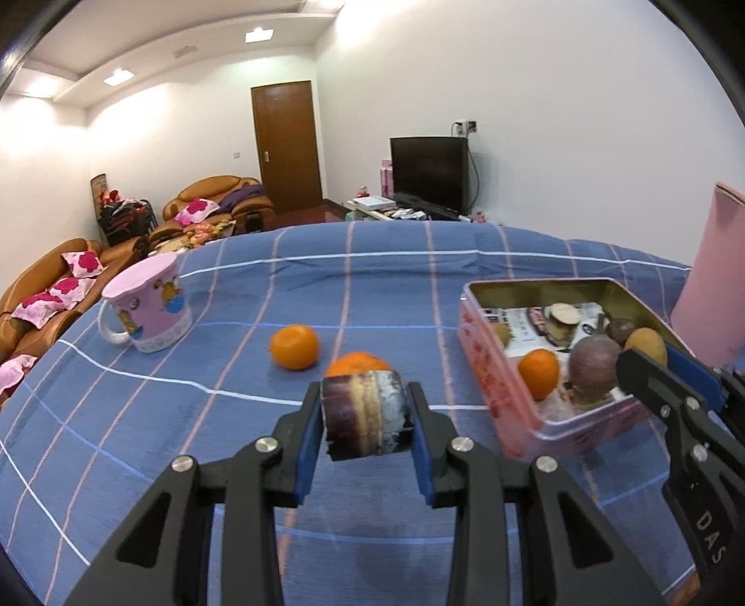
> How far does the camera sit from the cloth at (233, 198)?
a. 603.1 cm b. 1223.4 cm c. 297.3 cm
c.
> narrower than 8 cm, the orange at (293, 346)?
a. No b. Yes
b.
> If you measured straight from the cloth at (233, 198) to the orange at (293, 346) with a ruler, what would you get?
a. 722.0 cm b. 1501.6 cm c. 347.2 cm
c.
